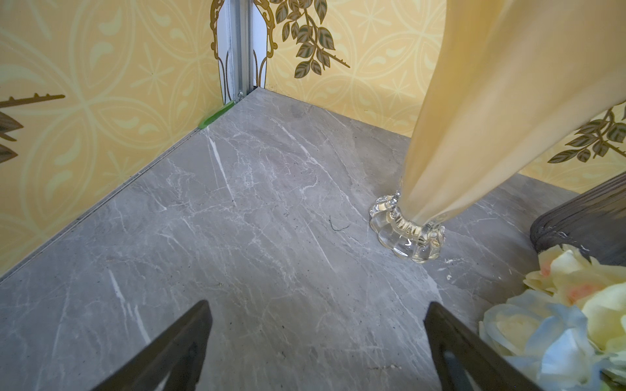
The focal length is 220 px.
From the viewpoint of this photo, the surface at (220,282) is 0.193 metres away.
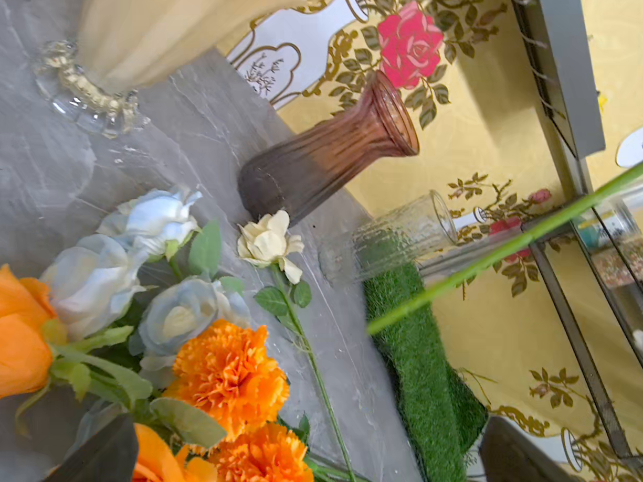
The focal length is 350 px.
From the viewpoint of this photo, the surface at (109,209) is 0.304 metres away.
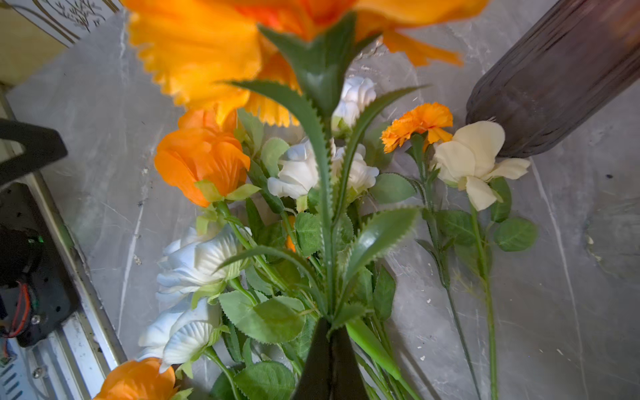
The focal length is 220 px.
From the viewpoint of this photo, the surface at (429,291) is 0.243 metres away.
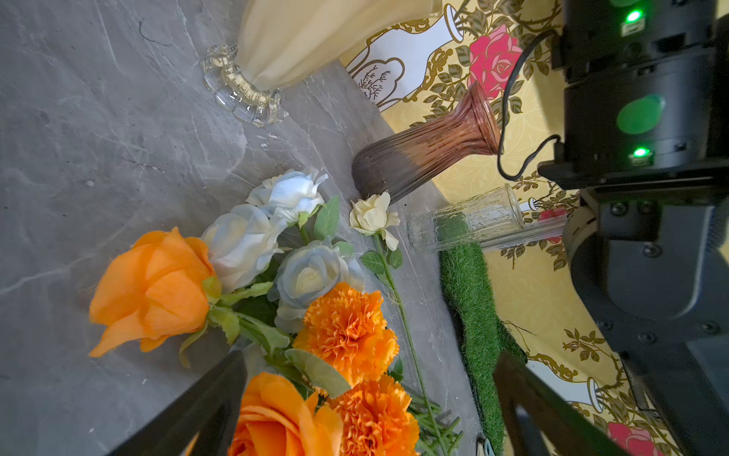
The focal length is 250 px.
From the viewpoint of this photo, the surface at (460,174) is 0.735 metres away.
